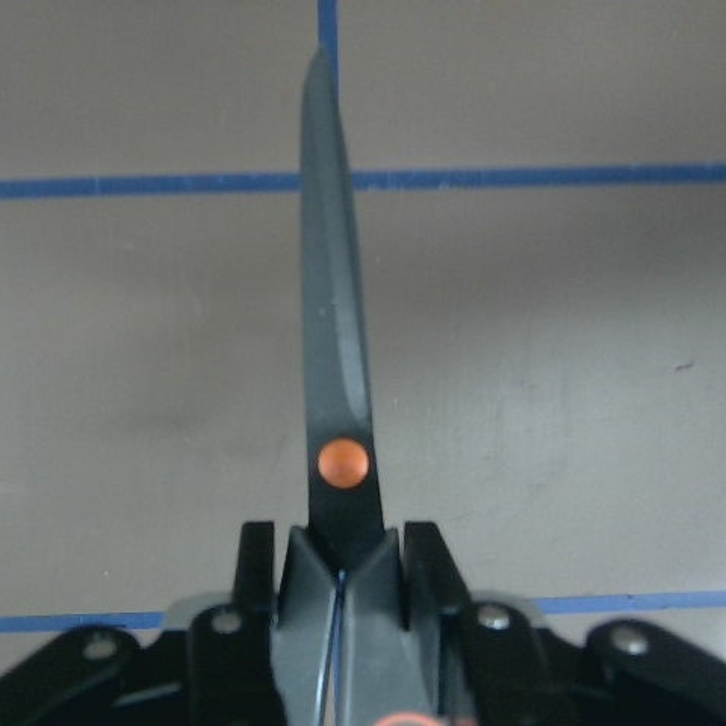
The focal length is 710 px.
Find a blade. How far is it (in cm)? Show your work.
Location: (345, 515)
Endpoints: (303, 311), (362, 308)
Span in pixels = √((362 − 303)² + (311 − 308)²) = 59 px
True span ≈ 1.3 cm
Distance from the camera = focal length × true span ÷ span in pixels = 710 × 1.3 ÷ 59 = 15.6 cm
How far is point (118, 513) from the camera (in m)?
0.390
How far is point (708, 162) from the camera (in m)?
0.356
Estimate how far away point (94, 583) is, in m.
0.397
